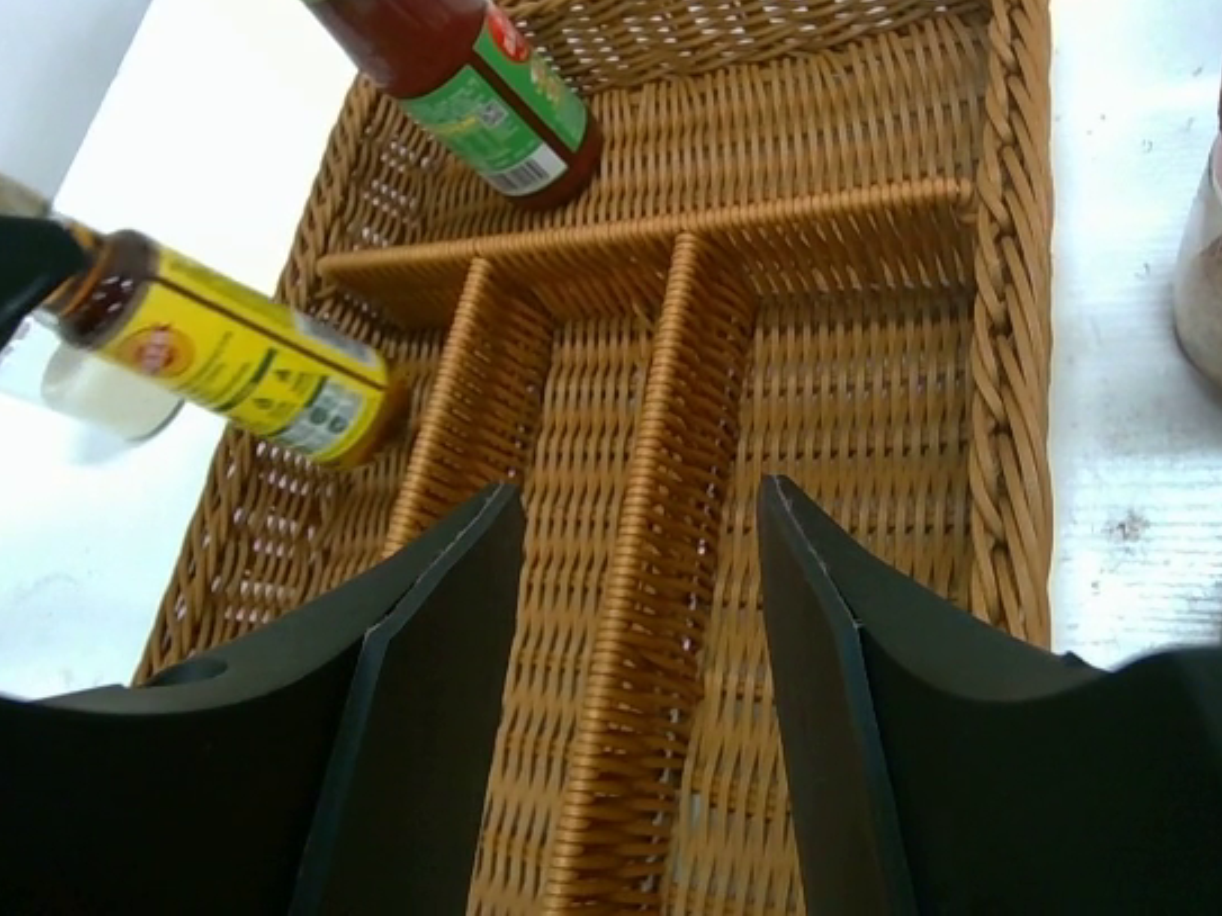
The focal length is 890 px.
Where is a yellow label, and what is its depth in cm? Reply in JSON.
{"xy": [226, 347], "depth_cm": 26.5}
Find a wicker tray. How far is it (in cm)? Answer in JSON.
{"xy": [791, 284], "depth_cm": 29.8}
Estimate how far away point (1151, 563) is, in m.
0.232
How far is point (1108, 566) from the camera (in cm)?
23.6
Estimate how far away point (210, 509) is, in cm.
32.9
